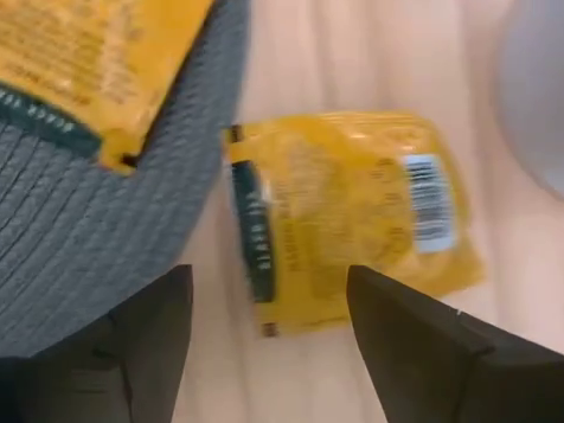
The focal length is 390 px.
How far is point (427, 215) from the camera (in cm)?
11.6
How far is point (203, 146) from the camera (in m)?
0.120
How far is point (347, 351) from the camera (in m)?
0.123
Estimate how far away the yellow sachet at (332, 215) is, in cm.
12.1
